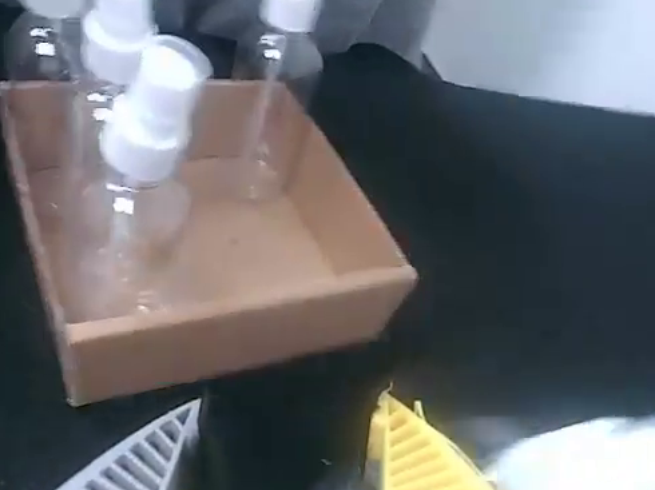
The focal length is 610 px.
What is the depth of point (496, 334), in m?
0.34
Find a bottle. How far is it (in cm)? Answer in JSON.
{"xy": [137, 202], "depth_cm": 20.7}
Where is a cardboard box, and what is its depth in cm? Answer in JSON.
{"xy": [302, 273], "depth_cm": 32.9}
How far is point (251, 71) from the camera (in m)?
0.32
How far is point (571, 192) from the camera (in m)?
0.45
